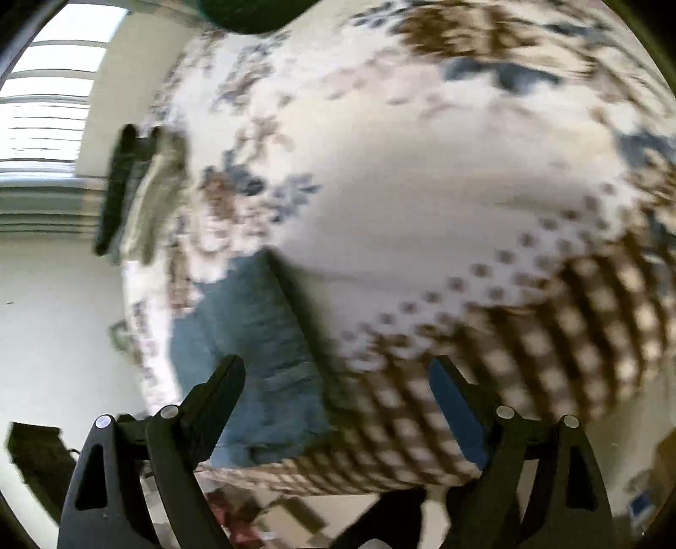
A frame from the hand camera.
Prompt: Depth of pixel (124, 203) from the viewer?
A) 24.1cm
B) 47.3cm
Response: B

